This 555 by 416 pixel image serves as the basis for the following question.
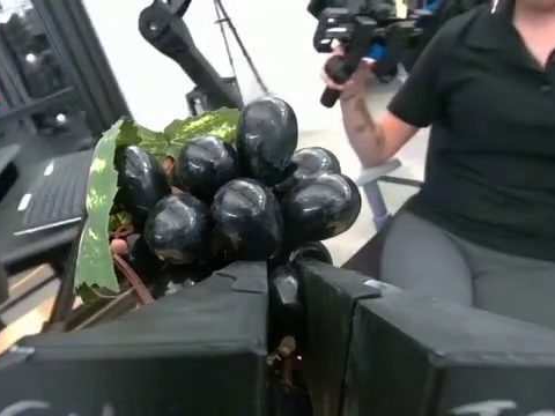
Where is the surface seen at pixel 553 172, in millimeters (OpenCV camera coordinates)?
(403, -51, 575)

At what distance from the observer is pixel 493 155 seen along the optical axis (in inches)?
24.12

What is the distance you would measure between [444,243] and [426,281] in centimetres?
9.6

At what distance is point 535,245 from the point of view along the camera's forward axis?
2.036ft

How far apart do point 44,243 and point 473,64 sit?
0.748m

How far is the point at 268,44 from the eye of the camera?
9.479ft

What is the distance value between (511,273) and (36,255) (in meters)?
0.785

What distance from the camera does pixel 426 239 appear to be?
69.1 centimetres

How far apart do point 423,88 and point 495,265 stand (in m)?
0.322

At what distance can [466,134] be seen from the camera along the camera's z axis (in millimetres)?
629

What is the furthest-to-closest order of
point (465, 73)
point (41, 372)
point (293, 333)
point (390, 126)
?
point (390, 126)
point (465, 73)
point (293, 333)
point (41, 372)

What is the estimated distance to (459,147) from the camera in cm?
65.0

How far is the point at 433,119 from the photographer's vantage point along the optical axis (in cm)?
70.5

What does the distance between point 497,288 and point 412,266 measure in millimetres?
133

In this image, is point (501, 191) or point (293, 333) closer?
point (293, 333)

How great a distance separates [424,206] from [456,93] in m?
0.220

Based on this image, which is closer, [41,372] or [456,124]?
[41,372]

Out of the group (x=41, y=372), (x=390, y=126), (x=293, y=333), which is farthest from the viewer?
(x=390, y=126)

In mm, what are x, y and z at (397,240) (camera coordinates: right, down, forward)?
(221, 62, 716)

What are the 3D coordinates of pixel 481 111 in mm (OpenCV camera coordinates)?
(310, -147, 593)

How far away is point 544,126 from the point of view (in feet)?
1.811

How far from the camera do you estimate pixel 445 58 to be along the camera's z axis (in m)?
0.620

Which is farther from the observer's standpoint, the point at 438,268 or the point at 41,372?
the point at 438,268
